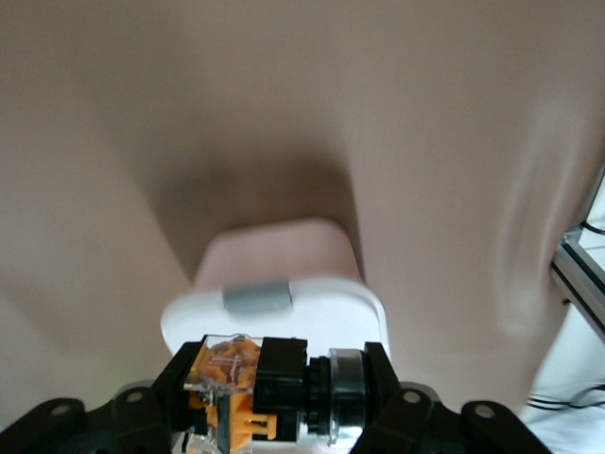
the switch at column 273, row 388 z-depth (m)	0.122
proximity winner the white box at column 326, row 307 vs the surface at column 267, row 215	white box at column 326, row 307
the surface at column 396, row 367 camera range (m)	0.690
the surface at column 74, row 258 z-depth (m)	0.509
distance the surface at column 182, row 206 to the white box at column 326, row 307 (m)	0.230
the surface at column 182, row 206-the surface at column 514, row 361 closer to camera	surface at column 182, row 206
